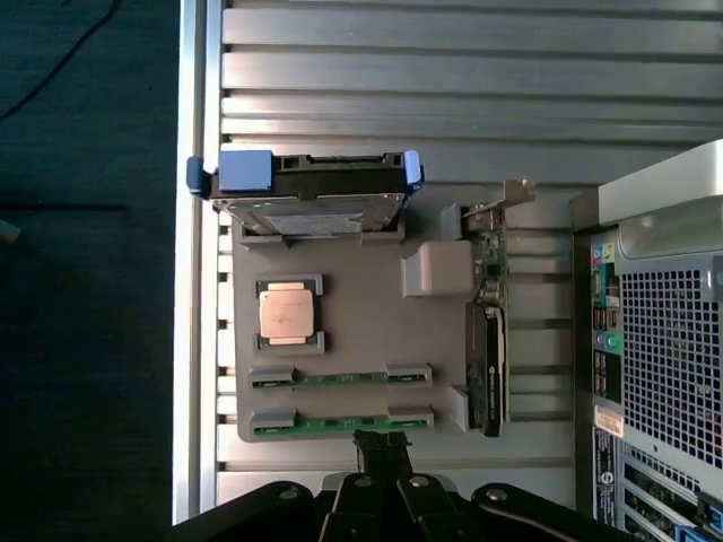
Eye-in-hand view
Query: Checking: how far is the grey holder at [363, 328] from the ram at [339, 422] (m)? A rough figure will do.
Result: 0.08 m.
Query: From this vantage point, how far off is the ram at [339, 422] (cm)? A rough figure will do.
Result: 36 cm.
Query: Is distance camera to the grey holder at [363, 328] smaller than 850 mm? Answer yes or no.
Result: Yes.
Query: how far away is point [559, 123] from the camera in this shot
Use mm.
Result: 394 mm.
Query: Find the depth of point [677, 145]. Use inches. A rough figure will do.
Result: 16 in.
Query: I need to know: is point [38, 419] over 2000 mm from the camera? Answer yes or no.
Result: No.
